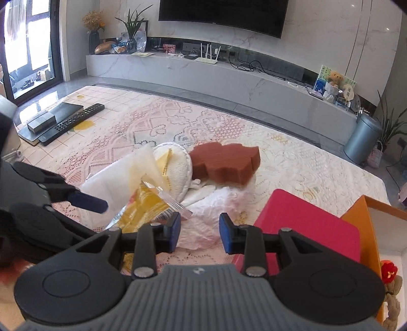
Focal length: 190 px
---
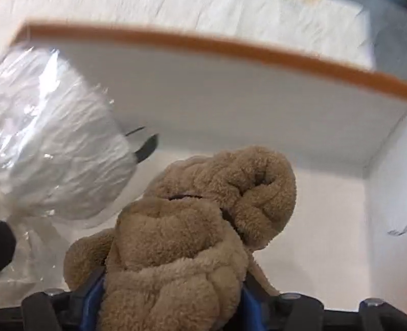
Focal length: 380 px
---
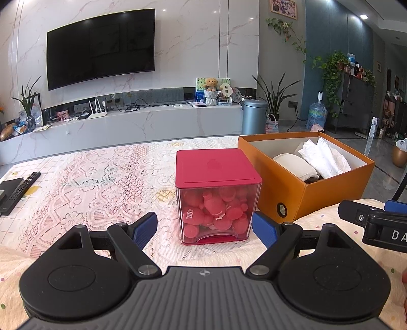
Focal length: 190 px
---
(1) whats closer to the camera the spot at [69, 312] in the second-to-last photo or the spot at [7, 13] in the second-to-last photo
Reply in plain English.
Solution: Closer: the spot at [69, 312] in the second-to-last photo
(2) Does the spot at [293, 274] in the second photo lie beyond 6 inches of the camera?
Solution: Yes.
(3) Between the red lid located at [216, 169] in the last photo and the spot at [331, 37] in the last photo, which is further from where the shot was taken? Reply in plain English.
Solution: It's the spot at [331, 37] in the last photo.
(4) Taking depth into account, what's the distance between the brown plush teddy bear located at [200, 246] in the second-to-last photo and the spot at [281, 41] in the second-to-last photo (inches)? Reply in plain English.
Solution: approx 14.6 inches
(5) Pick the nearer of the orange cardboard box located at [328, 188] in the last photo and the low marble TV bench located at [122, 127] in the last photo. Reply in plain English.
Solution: The orange cardboard box is nearer the lens.
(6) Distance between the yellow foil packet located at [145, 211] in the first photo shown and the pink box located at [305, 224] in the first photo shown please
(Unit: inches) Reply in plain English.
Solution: 6.7 inches or so.
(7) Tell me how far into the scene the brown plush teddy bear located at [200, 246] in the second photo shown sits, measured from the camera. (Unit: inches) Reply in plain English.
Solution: It's roughly 4.5 inches from the lens.
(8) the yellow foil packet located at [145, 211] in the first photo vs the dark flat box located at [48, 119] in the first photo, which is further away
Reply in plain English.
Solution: The dark flat box, it's more distant.
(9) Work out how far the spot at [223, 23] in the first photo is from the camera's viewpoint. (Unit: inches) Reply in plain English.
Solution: Approximately 51.3 inches.
